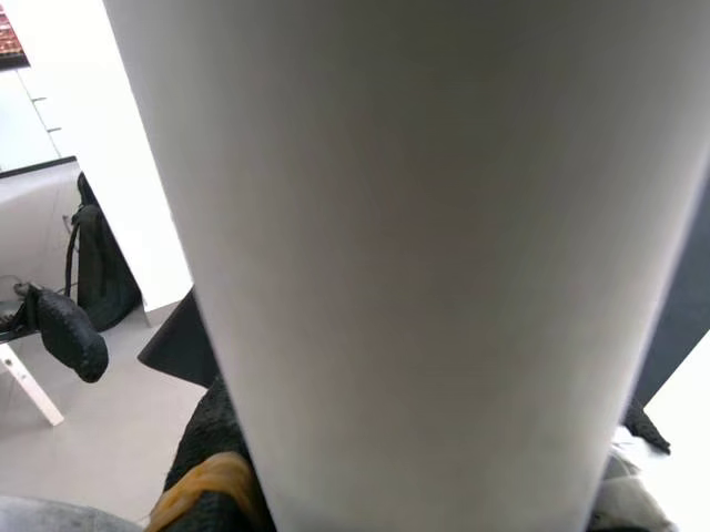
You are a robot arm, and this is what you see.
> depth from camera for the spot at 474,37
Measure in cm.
3.6 cm
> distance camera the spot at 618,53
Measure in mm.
37 mm
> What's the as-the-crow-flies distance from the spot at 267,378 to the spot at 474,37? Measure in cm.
4.4 cm
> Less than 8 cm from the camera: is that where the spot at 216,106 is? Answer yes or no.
Yes
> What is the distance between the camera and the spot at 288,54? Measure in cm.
3.8 cm
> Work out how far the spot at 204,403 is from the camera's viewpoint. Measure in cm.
7.1 cm
